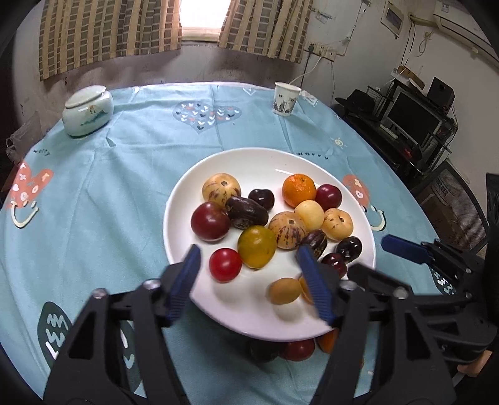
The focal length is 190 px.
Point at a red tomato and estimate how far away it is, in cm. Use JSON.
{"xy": [226, 263], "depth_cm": 16.2}
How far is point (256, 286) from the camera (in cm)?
17.8
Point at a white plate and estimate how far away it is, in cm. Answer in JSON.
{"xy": [238, 304], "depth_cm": 16.0}
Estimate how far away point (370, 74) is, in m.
1.025
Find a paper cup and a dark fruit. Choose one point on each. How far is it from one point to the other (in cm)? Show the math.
Paper cup: pixel (286, 93), depth ≈ 43.5 cm
Dark fruit: pixel (210, 222), depth ≈ 18.0 cm
Difference across the image ≈ 32.1 cm
Depth difference = 43.5 - 18.0 = 25.5 cm
Total distance = sqrt(difference across the image^2 + depth difference^2) = sqrt(32.1^2 + 25.5^2) = 41.0 cm
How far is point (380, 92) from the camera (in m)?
1.017
